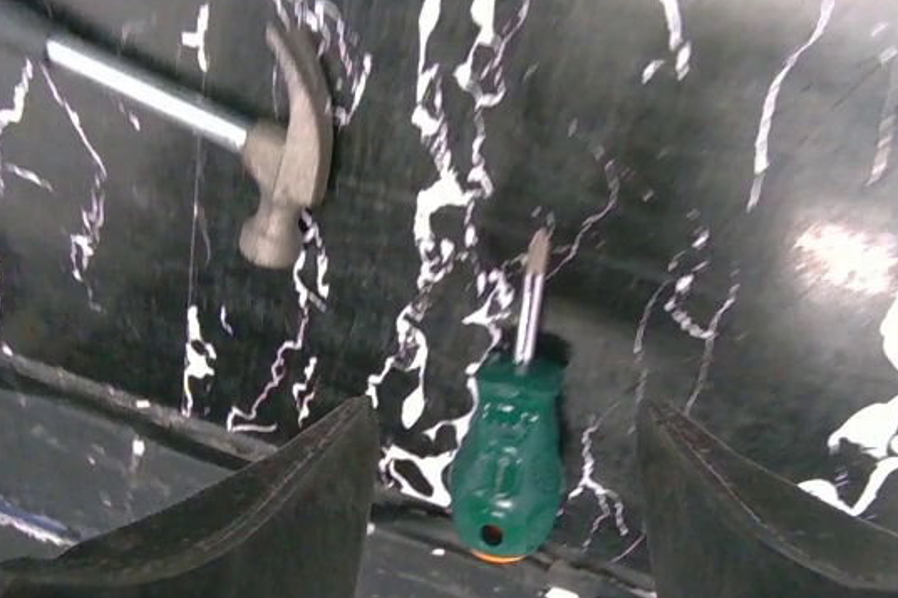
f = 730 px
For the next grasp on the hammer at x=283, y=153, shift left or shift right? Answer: Left.
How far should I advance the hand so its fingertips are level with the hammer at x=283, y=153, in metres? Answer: 0.078 m.
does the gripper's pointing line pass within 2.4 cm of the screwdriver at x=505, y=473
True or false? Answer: False.
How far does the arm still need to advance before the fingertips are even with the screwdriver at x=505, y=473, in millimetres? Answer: 17 mm.
